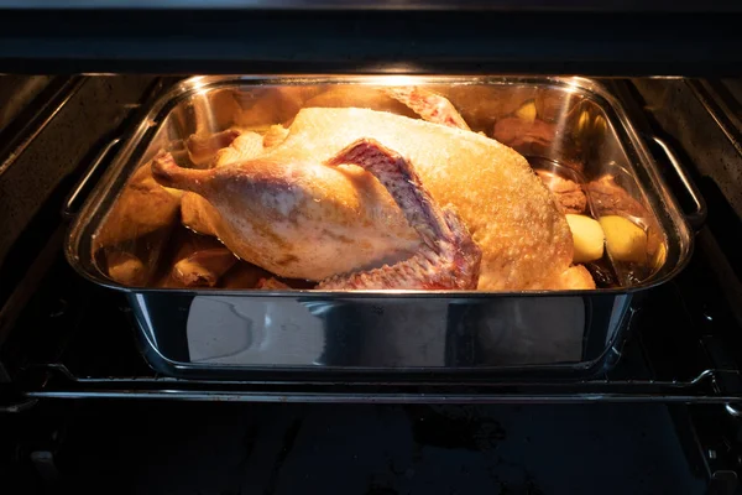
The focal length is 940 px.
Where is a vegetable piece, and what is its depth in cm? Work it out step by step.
Pixel: (586, 238)
Endpoints: (579, 215), (592, 260)
Size in the image = √((592 - 579)² + (260 - 215)²) = 47 px
Physical size ≈ 3.3 cm
Depth = focal length · physical size / size in the image = 940 · 3.3 / 47 = 66.0 cm
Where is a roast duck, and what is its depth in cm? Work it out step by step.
Pixel: (381, 203)
Endpoints: (151, 173), (570, 233)
Size in the image = √((570 - 151)² + (233 - 173)²) = 423 px
Physical size ≈ 26.9 cm
Depth = focal length · physical size / size in the image = 940 · 26.9 / 423 = 59.8 cm
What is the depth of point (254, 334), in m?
0.558
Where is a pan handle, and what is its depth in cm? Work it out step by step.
Pixel: (689, 187)
Endpoints: (657, 136), (703, 225)
Size in the image = √((703 - 657)² + (225 - 136)²) = 100 px
Physical size ≈ 6.1 cm
Depth = focal length · physical size / size in the image = 940 · 6.1 / 100 = 57.3 cm
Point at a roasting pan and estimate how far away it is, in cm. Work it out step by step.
Pixel: (392, 318)
Endpoints: (71, 259), (689, 229)
Size in the image = √((689 - 71)² + (259 - 229)²) = 619 px
Physical size ≈ 37.8 cm
Depth = focal length · physical size / size in the image = 940 · 37.8 / 619 = 57.4 cm
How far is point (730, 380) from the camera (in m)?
0.558
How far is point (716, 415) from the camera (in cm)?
59.4
